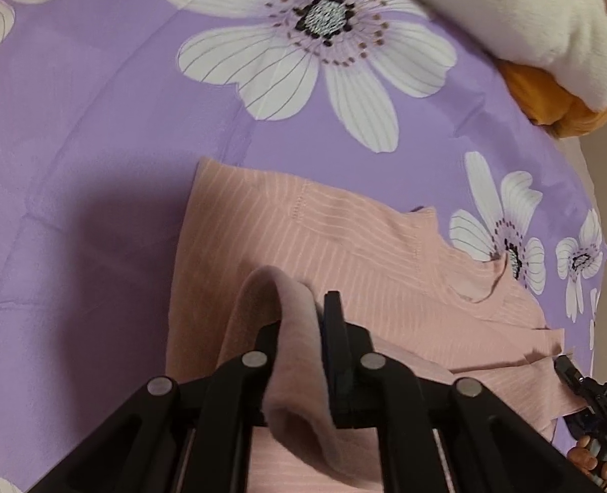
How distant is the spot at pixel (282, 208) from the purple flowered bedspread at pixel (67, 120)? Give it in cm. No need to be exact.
12 cm

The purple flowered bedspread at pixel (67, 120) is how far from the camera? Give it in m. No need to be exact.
0.11 m

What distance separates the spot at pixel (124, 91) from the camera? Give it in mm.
128 mm

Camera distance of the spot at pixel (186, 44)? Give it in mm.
149 mm

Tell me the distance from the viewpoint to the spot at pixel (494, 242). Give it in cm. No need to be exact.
26 cm

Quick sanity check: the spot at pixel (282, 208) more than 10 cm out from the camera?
yes

